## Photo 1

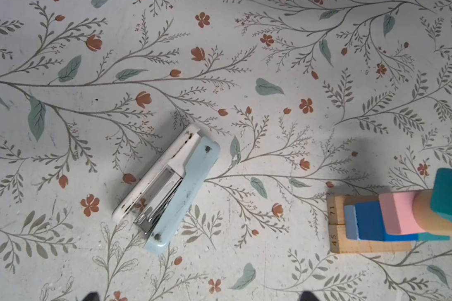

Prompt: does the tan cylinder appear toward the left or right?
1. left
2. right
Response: 2

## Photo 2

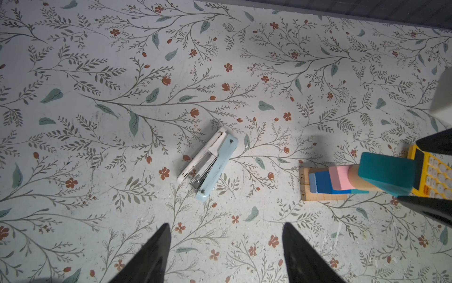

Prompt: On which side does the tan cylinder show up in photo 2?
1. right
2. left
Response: 1

